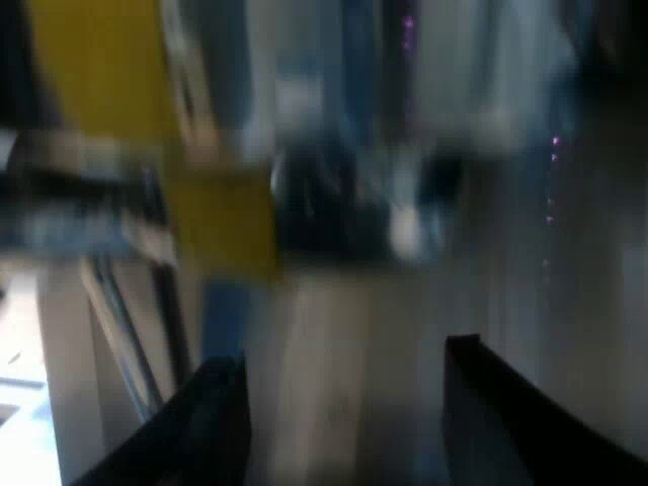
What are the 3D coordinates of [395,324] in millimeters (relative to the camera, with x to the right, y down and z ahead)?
(18, 20, 178)

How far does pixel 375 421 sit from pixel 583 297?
71mm

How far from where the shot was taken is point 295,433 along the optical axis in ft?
0.641

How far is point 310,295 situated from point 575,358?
0.078m

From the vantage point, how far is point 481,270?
172 millimetres

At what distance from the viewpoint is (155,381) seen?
0.195 metres

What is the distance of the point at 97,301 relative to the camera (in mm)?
188

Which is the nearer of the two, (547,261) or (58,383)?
(547,261)

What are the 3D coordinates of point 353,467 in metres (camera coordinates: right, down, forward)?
(0.007, 0.068, 0.197)

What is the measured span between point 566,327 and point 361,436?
0.069 m

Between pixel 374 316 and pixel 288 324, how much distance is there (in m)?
0.026

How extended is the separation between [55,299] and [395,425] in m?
0.110

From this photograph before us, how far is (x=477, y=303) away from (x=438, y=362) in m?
0.021

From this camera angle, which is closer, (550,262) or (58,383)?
(550,262)

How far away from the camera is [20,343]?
0.428m

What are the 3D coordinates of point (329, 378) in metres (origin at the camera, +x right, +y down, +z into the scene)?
(-0.001, 0.037, 0.186)

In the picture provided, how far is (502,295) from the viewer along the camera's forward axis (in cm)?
17.4

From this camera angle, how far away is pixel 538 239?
0.168 metres

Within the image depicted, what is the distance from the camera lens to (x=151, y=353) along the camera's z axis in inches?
7.53

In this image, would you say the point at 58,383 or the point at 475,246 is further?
the point at 58,383

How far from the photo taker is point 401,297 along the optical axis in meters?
0.175
